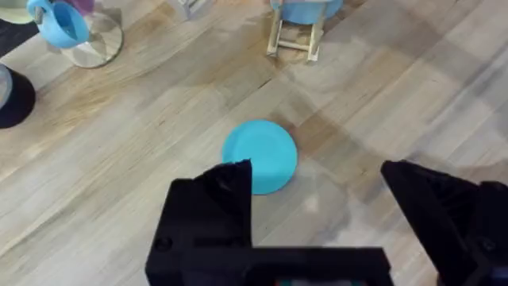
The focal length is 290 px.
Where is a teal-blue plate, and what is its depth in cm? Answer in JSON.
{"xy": [259, 156], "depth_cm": 44.5}
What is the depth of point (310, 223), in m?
0.43
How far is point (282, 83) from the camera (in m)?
0.48
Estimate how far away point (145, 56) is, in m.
0.48
